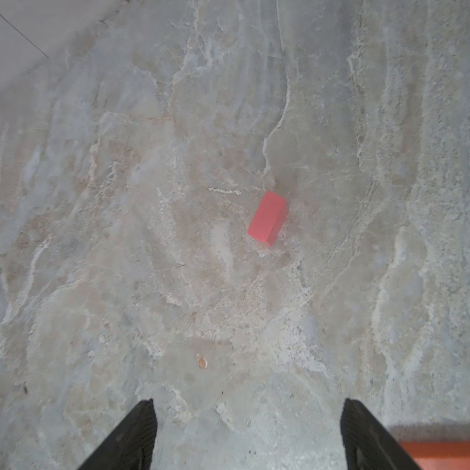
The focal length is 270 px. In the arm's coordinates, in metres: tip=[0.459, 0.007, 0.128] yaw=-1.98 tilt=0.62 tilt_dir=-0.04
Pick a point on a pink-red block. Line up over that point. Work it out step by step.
Pink-red block: at (275, 217)
Where the gripper would land: (281, 349)
Gap right in the picture ≈ 0.002 m
Gap up in the picture ≈ 0.084 m
Picture right, in the arm's axes = (cos(yaw), sin(yaw)) = (cos(-1.98), sin(-1.98)) = (-0.398, -0.917)
Picture up, in the arm's axes = (-sin(yaw), cos(yaw)) = (0.917, -0.398)
Move = gap right × picture right + gap up × picture up = 0.002 × (-0.398, -0.917) + 0.084 × (0.917, -0.398) = (0.076, -0.035) m
Goal = tip + move = (0.459, 0.007) + (0.076, -0.035) = (0.535, -0.028) m
Length of the move = √(0.076² + (-0.035)²) = 0.084 m
Lined up before moving (within 0.02 m)? 0.084 ≥ 0.02, so no
